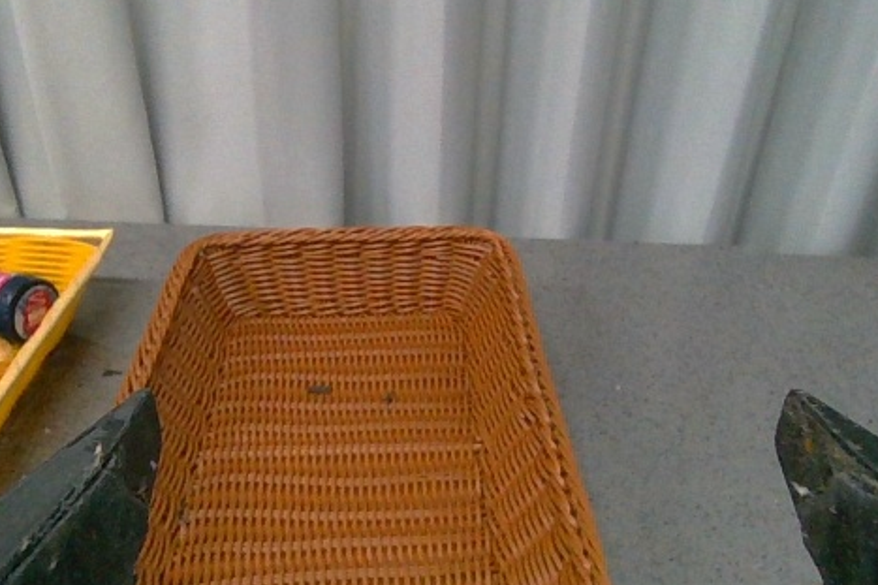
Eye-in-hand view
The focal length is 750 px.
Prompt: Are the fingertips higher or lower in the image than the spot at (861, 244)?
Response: lower

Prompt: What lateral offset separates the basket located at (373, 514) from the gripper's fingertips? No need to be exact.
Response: left 19 millimetres

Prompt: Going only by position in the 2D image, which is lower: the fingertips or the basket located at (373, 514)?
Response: the basket located at (373, 514)

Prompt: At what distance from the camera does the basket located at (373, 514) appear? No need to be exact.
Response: 409 millimetres

